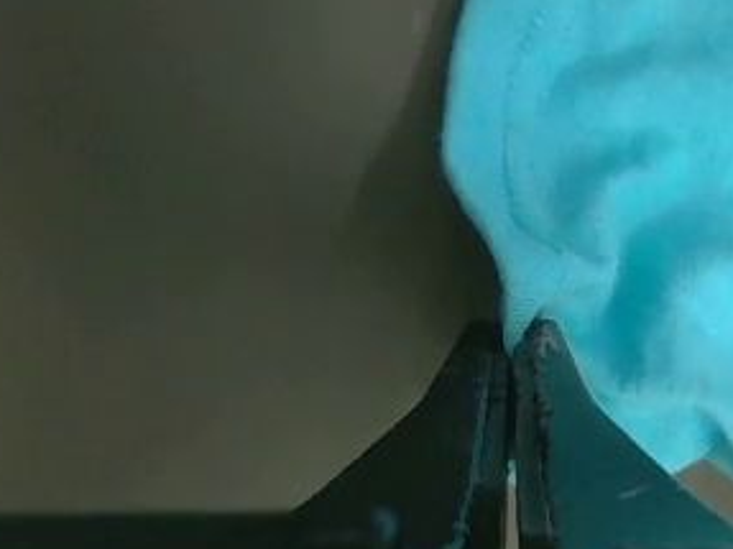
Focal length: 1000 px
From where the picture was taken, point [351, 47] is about 5.7 in away.
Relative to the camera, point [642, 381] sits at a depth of 6.2 in.
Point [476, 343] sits 5.2 in from the camera.
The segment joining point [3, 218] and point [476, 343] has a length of 2.6 in.
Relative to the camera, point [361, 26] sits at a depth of 5.7 in.
